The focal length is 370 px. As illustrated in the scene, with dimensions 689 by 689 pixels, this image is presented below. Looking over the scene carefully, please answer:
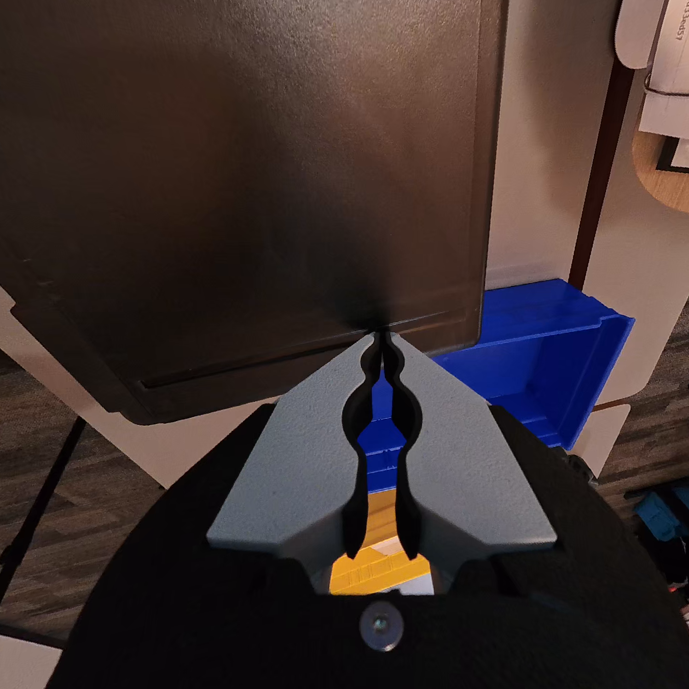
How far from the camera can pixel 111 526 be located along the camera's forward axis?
1.91m

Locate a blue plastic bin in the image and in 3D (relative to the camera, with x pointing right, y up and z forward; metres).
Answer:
[551, 366], at (0.266, -0.029, 0.444)

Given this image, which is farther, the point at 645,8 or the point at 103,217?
the point at 645,8

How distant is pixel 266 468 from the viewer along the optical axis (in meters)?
0.08

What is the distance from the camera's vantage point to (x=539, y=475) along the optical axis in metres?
0.07

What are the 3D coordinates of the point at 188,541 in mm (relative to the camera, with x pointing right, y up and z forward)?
(-26, -34, 64)

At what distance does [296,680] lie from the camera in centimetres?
4.3

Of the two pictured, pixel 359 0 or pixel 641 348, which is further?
pixel 641 348

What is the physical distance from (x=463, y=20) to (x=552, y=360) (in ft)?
1.41

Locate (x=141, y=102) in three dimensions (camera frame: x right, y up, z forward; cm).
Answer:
(-4.8, 5.9, 10.1)

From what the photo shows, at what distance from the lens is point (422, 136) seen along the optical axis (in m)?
0.11

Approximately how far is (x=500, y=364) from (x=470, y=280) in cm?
36.7

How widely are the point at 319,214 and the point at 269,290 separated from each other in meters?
0.03

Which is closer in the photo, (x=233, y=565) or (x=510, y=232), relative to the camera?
(x=233, y=565)

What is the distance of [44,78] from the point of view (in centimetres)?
9.7

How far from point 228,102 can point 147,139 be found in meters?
0.02

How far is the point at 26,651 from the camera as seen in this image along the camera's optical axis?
254.8 centimetres

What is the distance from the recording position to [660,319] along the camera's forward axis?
46.3cm
